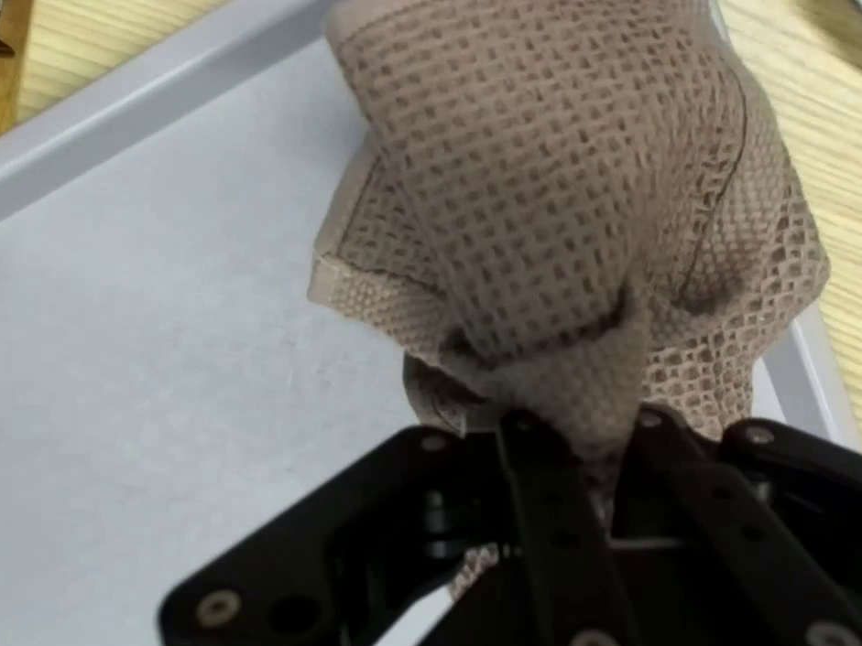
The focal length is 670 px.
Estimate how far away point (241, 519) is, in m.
0.274
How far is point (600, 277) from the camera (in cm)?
12.9
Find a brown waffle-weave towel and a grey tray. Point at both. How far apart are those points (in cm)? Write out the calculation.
Brown waffle-weave towel: at (571, 243), depth ~ 12.8 cm
Grey tray: at (106, 394), depth ~ 25.2 cm
Gap in the image plane ~ 15.5 cm
Depth gap = 25.2 - 12.8 = 12.4 cm
Straight-line distance = sqrt(gap in the image plane**2 + depth gap**2) = sqrt(15.5**2 + 12.4**2) = 19.8 cm
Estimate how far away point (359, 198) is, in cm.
16.0
